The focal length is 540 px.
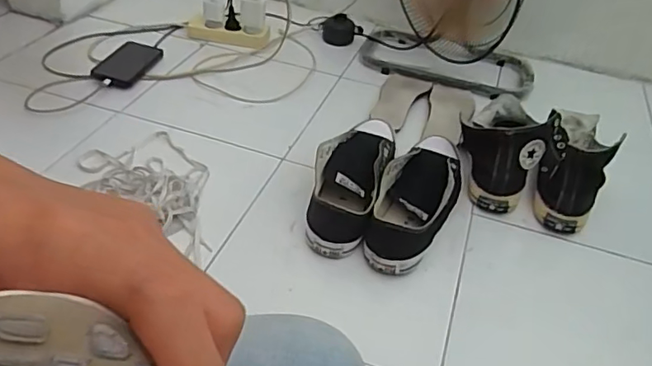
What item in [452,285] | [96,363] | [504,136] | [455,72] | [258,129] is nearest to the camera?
[96,363]

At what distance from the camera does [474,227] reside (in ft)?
2.511

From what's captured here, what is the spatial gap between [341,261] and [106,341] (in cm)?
56.0

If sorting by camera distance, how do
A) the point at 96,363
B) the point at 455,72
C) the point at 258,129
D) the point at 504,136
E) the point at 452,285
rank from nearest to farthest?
the point at 96,363
the point at 452,285
the point at 504,136
the point at 258,129
the point at 455,72

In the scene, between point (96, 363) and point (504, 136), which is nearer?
point (96, 363)

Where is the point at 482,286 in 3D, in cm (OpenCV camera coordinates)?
(20.5, 13.6, 70.9)

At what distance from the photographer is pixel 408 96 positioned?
1003 mm

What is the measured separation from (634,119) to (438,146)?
432 millimetres

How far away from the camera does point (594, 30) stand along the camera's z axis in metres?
1.169

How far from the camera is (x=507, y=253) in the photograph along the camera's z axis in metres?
0.740

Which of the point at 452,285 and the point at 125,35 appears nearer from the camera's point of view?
the point at 452,285

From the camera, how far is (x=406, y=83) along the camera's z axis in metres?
1.067

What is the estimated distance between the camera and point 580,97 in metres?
1.044

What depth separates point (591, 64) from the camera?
3.903 feet

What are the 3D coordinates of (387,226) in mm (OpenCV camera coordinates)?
(74, 52, 652)

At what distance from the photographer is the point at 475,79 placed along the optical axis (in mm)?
1046

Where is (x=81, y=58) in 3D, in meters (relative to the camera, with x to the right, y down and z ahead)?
(-0.462, -0.235, 1.016)

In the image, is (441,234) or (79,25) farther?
(79,25)

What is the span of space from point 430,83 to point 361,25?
0.274m

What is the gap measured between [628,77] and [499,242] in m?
0.666

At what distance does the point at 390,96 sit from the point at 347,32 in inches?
9.61

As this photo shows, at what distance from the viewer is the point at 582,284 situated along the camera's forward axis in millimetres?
713

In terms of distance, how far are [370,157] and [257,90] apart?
320 mm
